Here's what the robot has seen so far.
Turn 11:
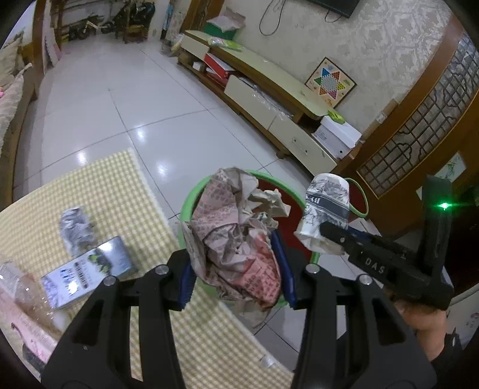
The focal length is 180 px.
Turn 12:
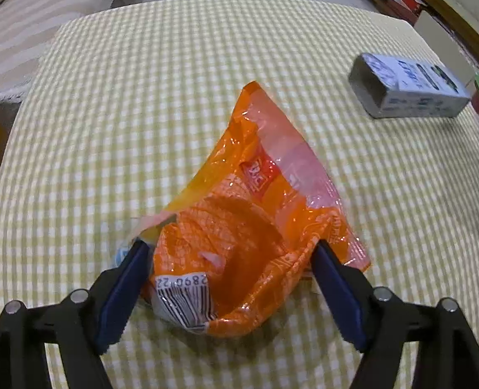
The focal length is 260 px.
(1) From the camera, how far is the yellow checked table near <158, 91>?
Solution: 0.178m
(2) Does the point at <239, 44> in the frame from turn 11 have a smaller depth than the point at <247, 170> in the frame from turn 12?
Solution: nope
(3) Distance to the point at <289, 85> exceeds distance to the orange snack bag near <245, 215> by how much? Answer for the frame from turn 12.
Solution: 0.090m
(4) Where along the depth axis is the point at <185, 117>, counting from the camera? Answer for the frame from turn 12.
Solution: 0.170m
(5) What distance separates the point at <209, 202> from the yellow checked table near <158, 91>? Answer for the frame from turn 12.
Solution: 0.122m
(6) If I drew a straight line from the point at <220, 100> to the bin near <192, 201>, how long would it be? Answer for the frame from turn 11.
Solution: 1.293m
